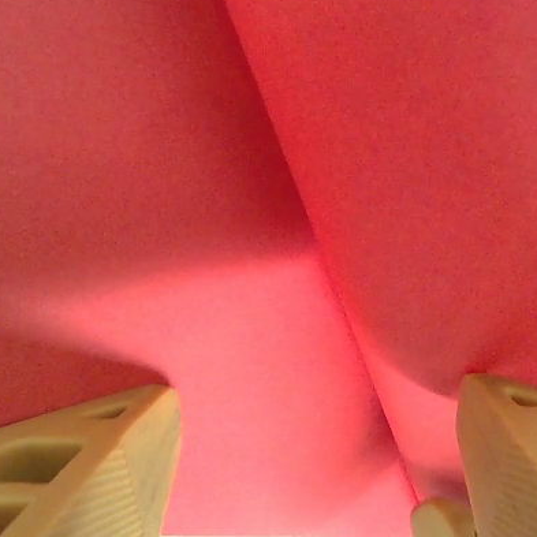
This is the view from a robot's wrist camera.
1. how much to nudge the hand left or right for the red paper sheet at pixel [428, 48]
15 mm right.
